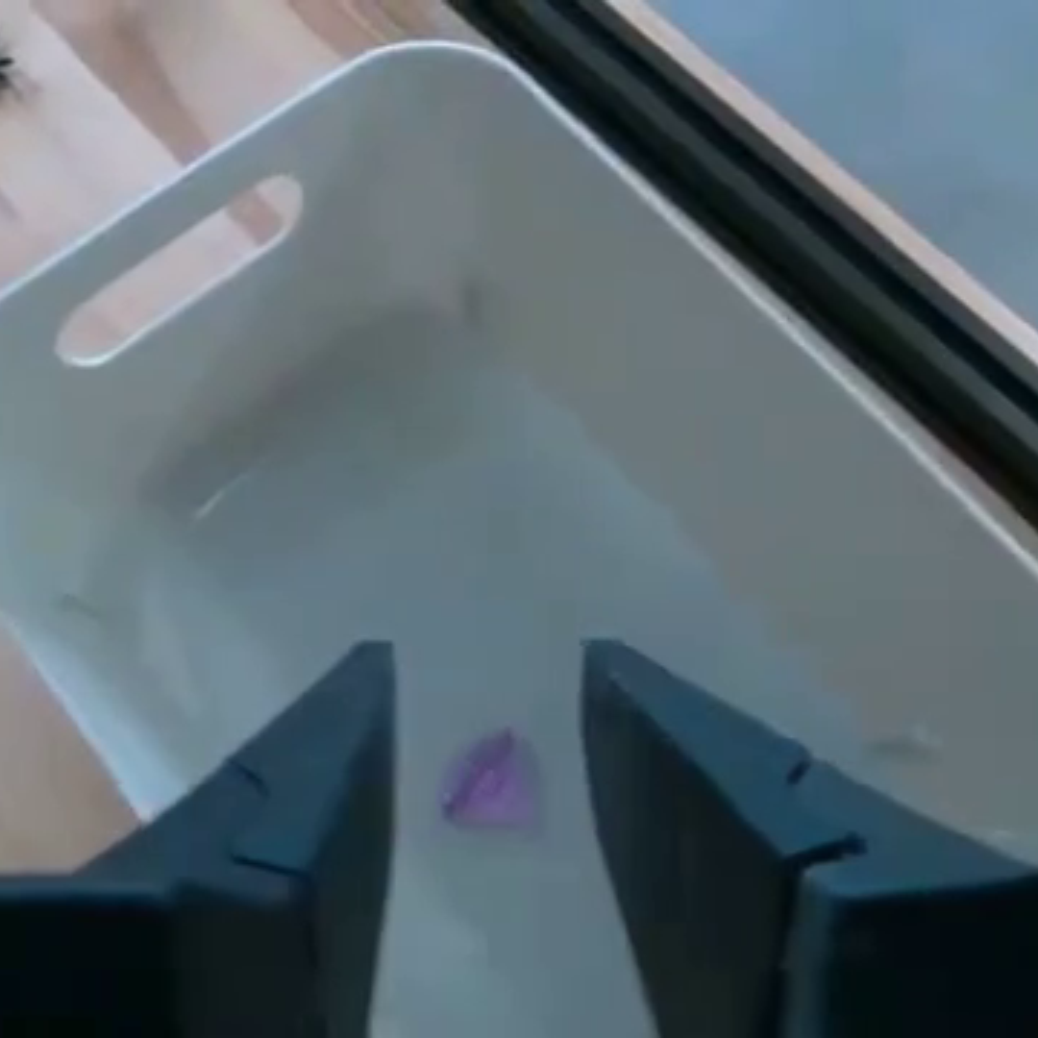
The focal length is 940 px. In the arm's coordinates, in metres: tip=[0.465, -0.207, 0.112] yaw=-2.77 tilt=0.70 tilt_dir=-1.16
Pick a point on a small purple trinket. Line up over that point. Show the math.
Small purple trinket: at (488, 797)
Where the gripper would land: (474, 766)
Gap right in the picture ≈ 0.003 m
Gap up in the picture ≈ -0.006 m
Picture right, in the arm's axes = (cos(yaw), sin(yaw)) = (cos(-2.77), sin(-2.77)) = (-0.932, -0.363)
Picture up, in the arm's axes = (-sin(yaw), cos(yaw)) = (0.363, -0.932)
Move = gap right × picture right + gap up × picture up = 0.003 × (-0.932, -0.363) + (-0.006) × (0.363, -0.932) = (-0.005, 0.005) m
Goal = tip + move = (0.465, -0.207) + (-0.005, 0.005) = (0.460, -0.202) m
Distance to move = √((-0.005)² + 0.005²) = 0.007 m
Lined up before the move (within 0.02 m)? 0.007 < 0.02, so yes
